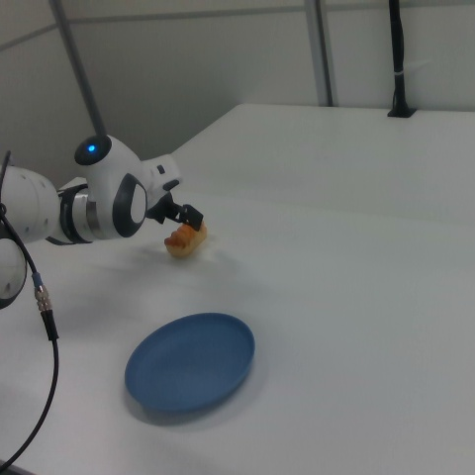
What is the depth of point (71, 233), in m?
1.051
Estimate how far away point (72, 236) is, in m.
1.056
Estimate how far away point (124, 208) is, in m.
1.034
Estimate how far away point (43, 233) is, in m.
0.836
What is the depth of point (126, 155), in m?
1.064
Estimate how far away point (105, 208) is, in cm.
102.4
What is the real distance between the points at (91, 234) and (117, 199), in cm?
7.9
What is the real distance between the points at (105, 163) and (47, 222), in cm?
21.9
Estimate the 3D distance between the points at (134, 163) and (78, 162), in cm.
9.6
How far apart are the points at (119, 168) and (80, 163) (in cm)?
6.3
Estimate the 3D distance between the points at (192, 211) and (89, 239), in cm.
24.3
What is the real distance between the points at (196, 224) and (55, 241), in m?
0.292
